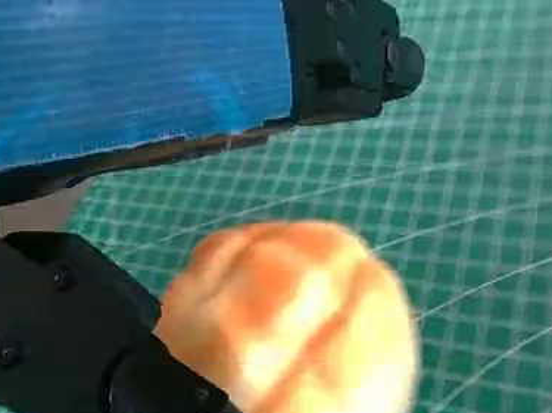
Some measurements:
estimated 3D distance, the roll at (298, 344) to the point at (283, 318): 0.8 centimetres
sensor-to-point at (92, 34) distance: 6.1 centimetres
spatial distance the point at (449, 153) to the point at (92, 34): 18.0 centimetres
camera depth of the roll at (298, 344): 14.5 centimetres
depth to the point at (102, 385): 8.6 centimetres
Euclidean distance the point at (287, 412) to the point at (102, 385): 6.6 centimetres
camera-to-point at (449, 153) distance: 21.9 centimetres
